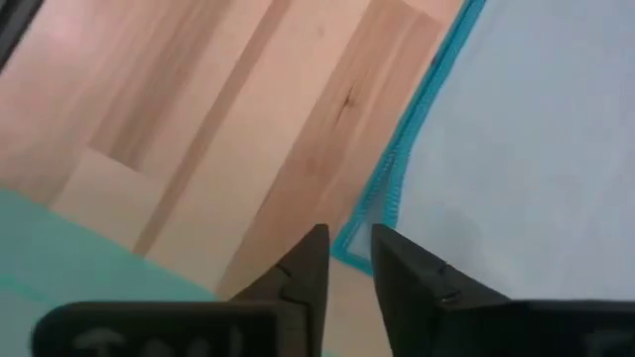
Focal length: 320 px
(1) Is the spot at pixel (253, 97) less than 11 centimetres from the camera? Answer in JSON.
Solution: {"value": false}
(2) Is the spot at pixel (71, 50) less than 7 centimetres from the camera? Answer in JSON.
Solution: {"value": false}
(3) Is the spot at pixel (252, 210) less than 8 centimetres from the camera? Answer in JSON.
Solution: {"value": false}
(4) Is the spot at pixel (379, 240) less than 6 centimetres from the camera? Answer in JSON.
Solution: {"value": false}
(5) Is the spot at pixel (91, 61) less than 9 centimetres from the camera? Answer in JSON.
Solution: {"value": false}
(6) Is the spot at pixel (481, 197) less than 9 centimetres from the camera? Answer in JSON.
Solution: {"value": false}
